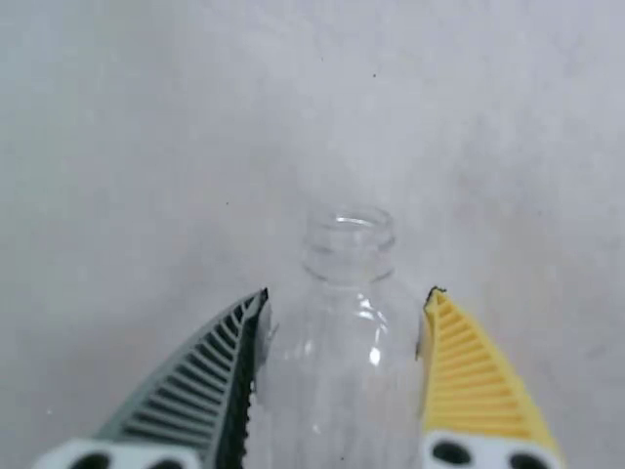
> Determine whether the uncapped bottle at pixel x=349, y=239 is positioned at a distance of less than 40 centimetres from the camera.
Yep
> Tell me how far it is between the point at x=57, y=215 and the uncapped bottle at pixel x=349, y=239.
11.5 centimetres
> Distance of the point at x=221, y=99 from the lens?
16.5 centimetres
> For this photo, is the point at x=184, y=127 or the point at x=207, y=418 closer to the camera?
The point at x=207, y=418
